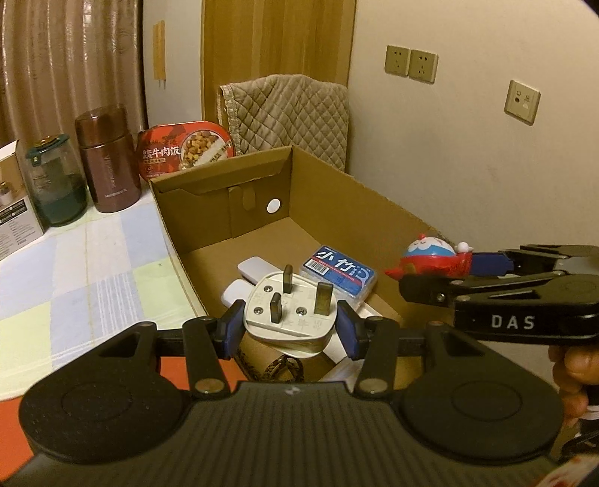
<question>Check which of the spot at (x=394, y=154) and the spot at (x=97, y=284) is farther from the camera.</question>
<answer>The spot at (x=394, y=154)</answer>
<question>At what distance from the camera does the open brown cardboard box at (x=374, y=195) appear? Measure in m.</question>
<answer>0.301 metres</answer>
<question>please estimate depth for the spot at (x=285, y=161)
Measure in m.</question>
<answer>0.404 metres</answer>
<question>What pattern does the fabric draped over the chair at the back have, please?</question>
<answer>A quilted diamond pattern</answer>
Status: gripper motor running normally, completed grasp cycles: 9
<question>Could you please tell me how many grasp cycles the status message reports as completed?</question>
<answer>9 grasp cycles</answer>
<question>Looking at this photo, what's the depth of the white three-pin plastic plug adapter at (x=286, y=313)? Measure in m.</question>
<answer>0.139 metres</answer>
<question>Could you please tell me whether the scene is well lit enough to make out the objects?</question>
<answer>Yes, the lighting is bright enough to see the objects clearly.</answer>
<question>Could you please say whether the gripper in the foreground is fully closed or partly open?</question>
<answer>Partly open, around a plug adapter</answer>
